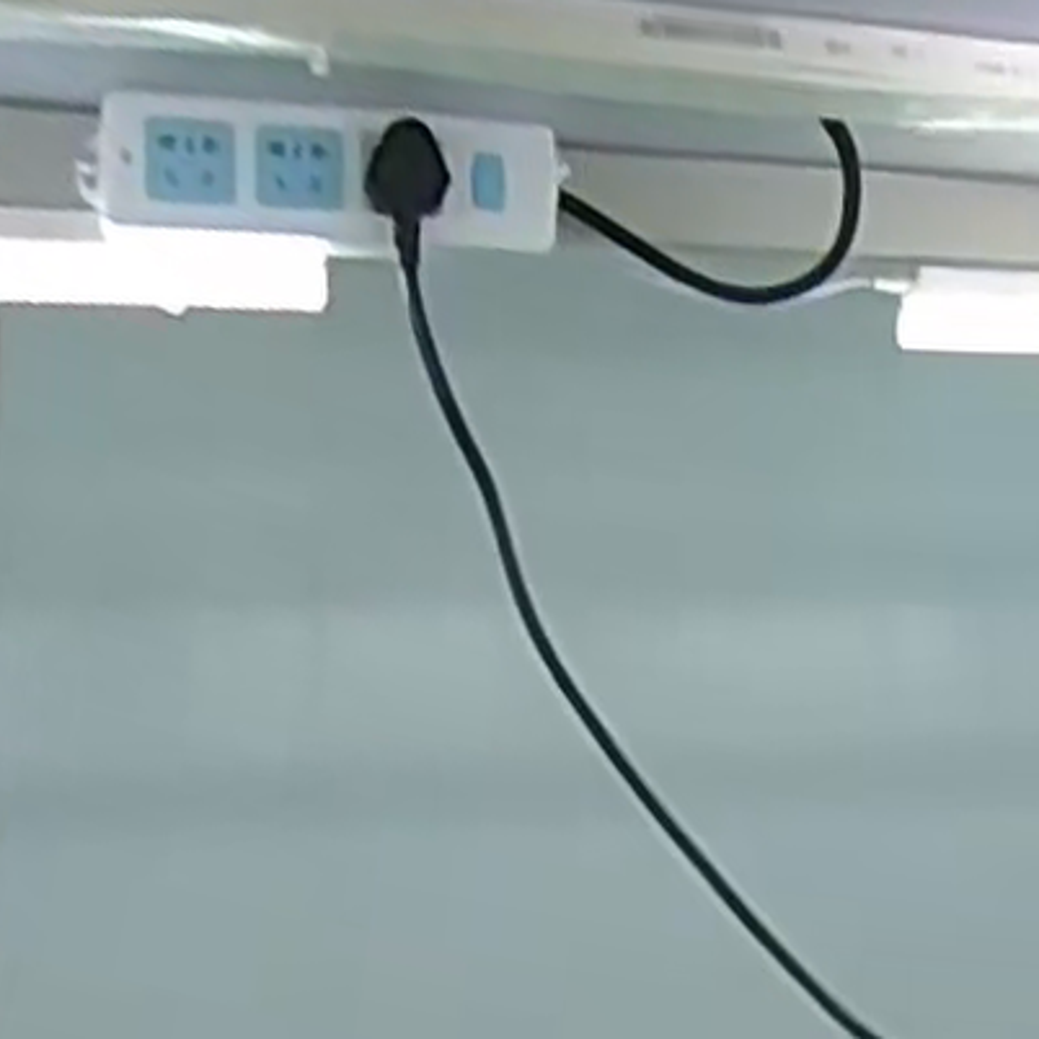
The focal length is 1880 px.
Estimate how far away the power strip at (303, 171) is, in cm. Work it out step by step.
Edge pixels: (96, 159), (557, 196)
True size ~ 19.1 cm
Apparent size = sqrt((557 - 96)**2 + (196 - 159)**2) = 462 px
Distance = focal length * true size / apparent size = 1880 * 19.1 / 462 = 77.7 cm
